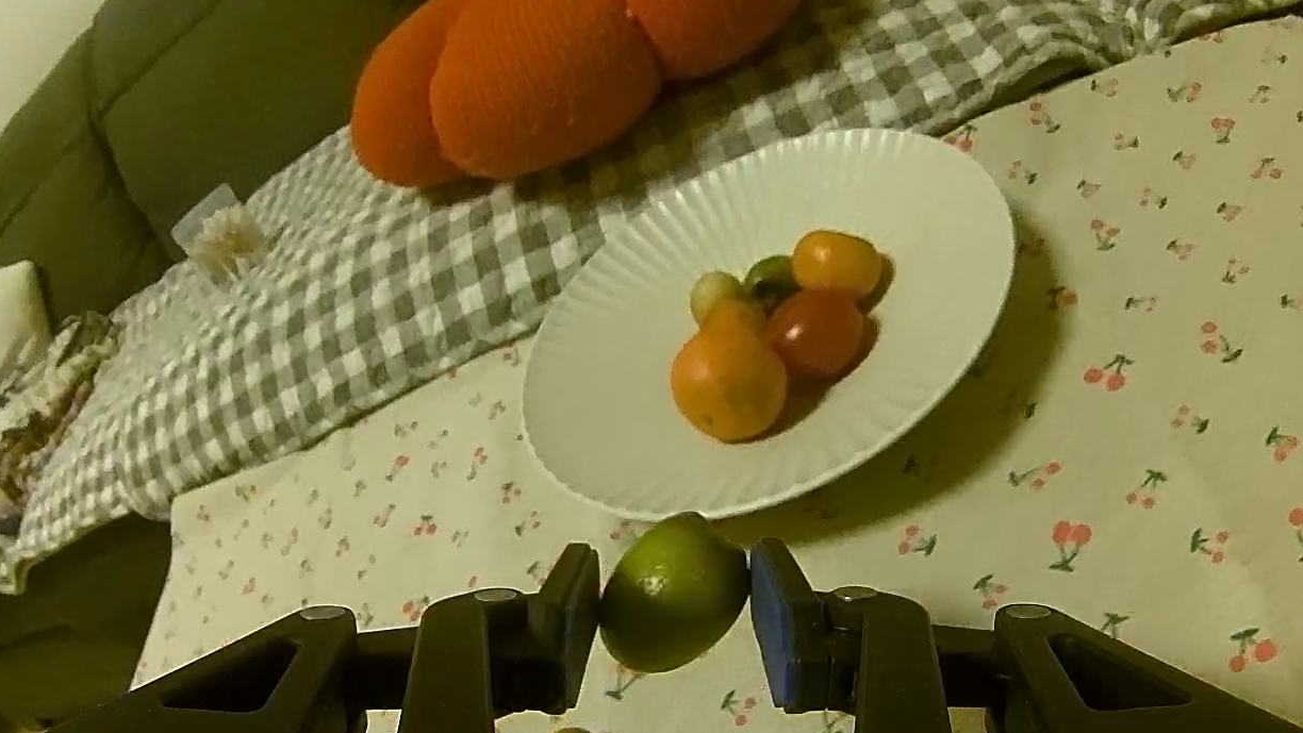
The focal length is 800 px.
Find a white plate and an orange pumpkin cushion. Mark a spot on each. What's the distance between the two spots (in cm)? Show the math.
White plate: pixel (607, 433), depth ≈ 31.8 cm
Orange pumpkin cushion: pixel (529, 68), depth ≈ 38.3 cm
Gap across the image ≈ 18.6 cm
Depth gap = 38.3 − 31.8 = 6.5 cm
Total distance = √(gap across the image² + depth gap²) = √(18.6² + 6.5²) = 19.7 cm
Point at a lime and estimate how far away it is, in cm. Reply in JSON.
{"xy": [677, 587], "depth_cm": 12.9}
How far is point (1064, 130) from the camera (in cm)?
33.3
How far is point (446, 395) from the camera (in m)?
0.444
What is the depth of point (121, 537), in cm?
57.2
